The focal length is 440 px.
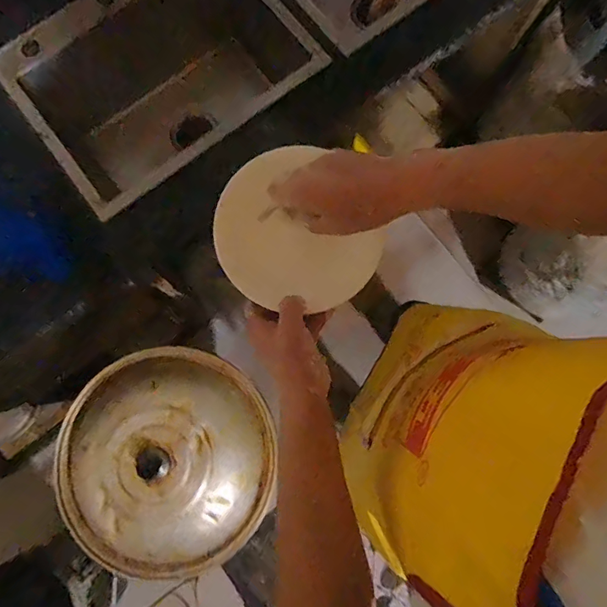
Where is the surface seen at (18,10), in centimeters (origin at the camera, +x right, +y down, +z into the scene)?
(-58.1, -59.8, 89.2)

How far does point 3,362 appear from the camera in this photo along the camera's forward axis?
40.95 inches

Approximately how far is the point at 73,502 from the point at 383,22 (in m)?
1.227

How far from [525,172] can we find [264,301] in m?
0.281

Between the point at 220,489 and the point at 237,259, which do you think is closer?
the point at 237,259

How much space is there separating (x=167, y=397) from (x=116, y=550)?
0.943 feet

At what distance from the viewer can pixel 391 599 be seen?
0.393 m

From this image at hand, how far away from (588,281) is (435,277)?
56.2cm

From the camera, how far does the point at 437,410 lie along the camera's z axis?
0.400 m

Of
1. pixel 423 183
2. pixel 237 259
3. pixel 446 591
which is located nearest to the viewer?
pixel 446 591

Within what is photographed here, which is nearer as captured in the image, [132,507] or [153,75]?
[132,507]

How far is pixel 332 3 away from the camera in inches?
39.75

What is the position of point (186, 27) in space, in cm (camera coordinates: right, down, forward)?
(-25.0, -59.0, 93.7)

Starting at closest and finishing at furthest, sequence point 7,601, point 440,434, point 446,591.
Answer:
point 446,591 → point 440,434 → point 7,601

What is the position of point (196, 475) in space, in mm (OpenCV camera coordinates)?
(-191, 305, 776)

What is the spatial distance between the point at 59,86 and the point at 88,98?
55 mm

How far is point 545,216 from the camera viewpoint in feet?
1.316

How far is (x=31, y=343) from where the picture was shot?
1093 millimetres

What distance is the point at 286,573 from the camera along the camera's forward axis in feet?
1.311

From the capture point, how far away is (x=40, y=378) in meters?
1.118

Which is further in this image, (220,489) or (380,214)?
(220,489)

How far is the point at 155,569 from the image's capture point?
0.820 m

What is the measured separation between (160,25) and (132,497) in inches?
36.97
